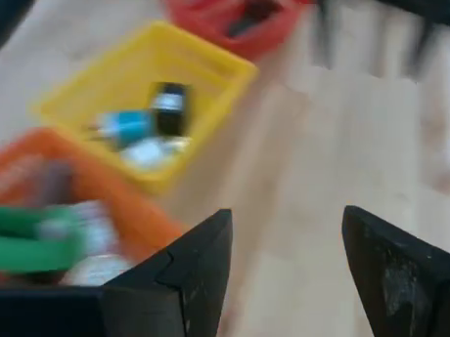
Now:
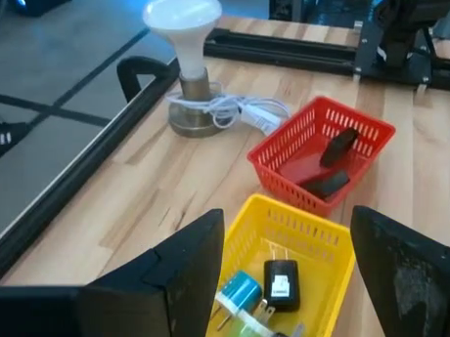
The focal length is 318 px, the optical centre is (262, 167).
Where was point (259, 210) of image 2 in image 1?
[159, 39]
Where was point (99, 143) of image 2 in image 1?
out of view
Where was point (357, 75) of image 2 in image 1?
out of view
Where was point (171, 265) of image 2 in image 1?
on the gripper
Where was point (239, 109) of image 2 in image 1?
out of view
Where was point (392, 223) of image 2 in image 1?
on the gripper
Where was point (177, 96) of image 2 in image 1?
out of view
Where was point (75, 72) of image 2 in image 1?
out of view
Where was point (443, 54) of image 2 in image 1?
out of view
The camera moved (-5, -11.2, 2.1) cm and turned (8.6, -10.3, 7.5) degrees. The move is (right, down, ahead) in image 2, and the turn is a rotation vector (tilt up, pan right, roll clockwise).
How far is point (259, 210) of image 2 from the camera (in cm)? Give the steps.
Match in image 1: (159, 39)
Lens distortion: small
Without the rotation = (159, 39) rotated by (-8.6, 10.3, -7.5) degrees = (211, 105)
Disparity in y = 105 - 210 = -105 px
Pixels from centre = 105 - 167 = -62 px
Depth = (focal length * move down - pixels from centre * move ahead) / disparity = (318 * (-11.2) - (-62) * 2.1) / (-105) = (-3561.6 - (-130.2)) / (-105) = -3431.4 / (-105) = 32.7 cm
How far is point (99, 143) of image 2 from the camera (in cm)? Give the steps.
Match in image 1: out of view, so can't triangulate
Estimated depth ~ 43.9 cm
